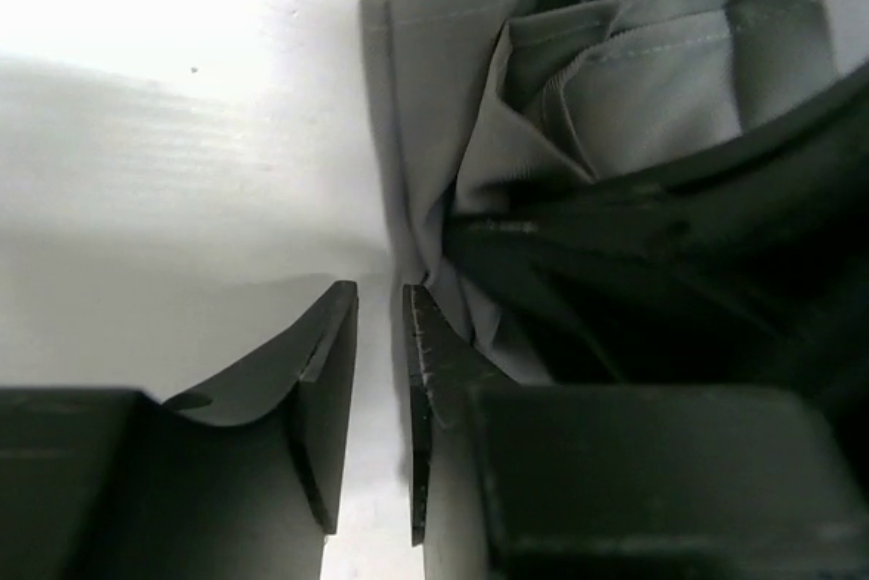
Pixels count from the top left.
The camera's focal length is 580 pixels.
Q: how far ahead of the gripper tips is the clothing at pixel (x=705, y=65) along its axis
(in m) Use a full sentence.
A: Measured along the approach axis, the fingertips are short of the clothing at pixel (x=705, y=65) by 0.07 metres.
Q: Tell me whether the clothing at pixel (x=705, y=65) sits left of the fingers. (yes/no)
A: no
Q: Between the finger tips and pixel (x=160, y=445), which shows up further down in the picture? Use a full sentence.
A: In the picture, pixel (x=160, y=445) appears further down.
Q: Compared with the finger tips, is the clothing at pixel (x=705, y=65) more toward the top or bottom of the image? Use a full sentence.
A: The clothing at pixel (x=705, y=65) is closer to the top edge than the finger tips.
